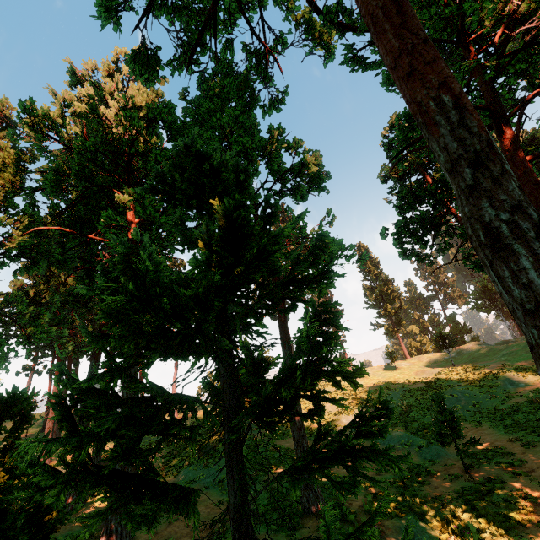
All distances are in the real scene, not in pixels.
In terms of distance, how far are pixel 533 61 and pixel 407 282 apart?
6642cm

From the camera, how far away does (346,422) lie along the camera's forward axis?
71.6ft

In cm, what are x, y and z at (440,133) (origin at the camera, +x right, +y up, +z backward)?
(253, 202, -400)

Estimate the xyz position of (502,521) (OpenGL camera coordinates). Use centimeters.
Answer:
(781, -846, -907)

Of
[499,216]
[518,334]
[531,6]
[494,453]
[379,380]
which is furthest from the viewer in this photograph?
[518,334]

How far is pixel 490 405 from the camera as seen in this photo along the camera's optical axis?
67.6 ft

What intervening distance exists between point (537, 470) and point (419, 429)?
7.74 m

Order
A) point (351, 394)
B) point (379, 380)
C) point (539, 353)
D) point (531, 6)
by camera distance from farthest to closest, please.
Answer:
point (379, 380), point (351, 394), point (531, 6), point (539, 353)

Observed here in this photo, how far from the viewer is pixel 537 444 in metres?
14.0

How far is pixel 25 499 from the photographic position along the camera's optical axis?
24.6 feet

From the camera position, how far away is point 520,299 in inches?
130

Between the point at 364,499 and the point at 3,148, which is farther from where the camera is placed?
the point at 3,148

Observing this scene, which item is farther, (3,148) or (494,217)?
(3,148)

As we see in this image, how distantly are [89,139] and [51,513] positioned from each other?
51.1ft

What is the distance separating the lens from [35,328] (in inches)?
501

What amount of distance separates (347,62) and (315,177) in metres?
5.71

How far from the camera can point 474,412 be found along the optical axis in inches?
811

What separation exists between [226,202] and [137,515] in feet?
14.8

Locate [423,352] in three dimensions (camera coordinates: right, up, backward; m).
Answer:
(33.61, -17.96, -58.94)

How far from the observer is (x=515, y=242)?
10.9 feet

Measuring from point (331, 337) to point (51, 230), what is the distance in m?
17.1

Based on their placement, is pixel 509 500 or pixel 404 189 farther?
pixel 404 189

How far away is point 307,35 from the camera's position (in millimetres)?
10172
